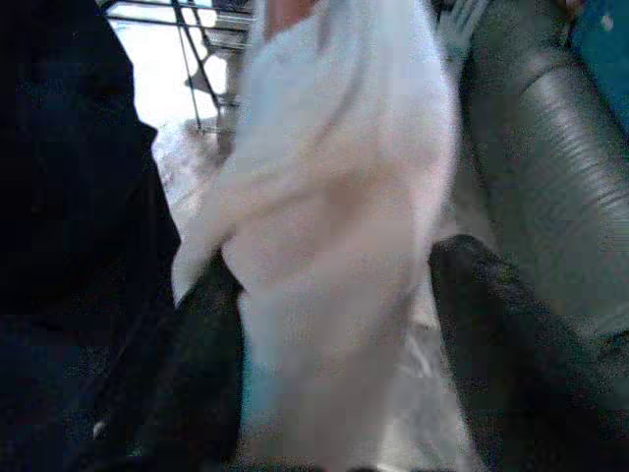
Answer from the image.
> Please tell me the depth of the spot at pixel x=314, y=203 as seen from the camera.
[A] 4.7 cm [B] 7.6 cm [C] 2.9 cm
[B] 7.6 cm
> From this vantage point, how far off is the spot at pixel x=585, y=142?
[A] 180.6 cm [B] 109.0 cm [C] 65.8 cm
[C] 65.8 cm
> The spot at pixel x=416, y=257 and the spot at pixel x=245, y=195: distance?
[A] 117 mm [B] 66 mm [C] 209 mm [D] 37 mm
[D] 37 mm
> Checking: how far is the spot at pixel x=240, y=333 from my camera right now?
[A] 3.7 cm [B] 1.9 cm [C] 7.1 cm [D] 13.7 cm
[C] 7.1 cm
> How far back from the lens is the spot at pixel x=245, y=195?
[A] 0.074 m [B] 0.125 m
[A] 0.074 m
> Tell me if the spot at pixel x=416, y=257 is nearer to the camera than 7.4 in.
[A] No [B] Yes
[B] Yes
